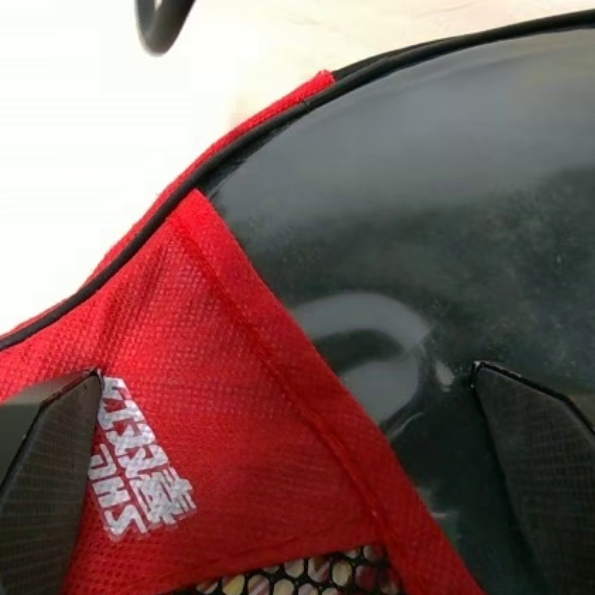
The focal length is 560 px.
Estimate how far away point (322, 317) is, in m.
0.11
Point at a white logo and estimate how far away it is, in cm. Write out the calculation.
Location: (140, 491)
Endpoints: (104, 382), (155, 528)
Size in pixels = √((155 - 104)² + (528 - 382)²) = 155 px
Actual size ≈ 2.7 cm
Distance = focal length × actual size / size in pixels = 560 × 2.7 / 155 = 9.8 cm
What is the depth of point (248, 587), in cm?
8.6
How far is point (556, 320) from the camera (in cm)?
11.1
